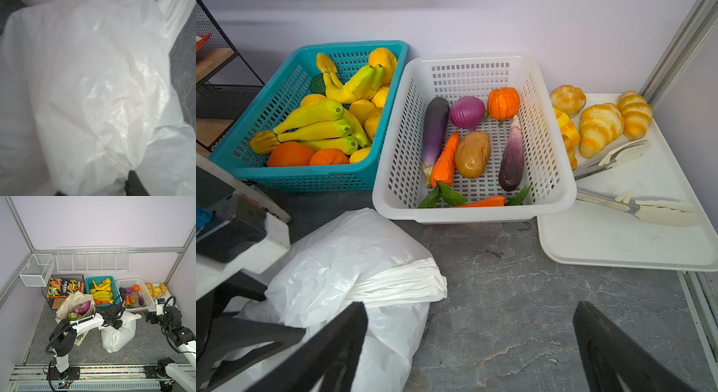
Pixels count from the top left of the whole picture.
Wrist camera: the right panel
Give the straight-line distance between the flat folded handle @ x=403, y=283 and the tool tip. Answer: The distance from the fingertips to the flat folded handle @ x=403, y=283 is 15.6 centimeters.
